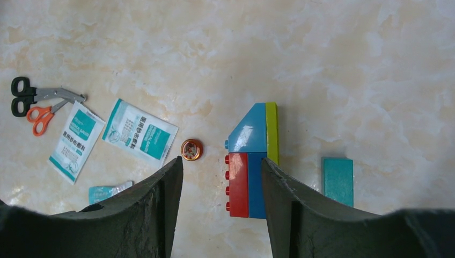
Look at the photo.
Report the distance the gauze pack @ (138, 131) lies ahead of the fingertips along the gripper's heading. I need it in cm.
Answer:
11.0 centimeters.
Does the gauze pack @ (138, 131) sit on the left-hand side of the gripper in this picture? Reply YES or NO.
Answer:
YES.
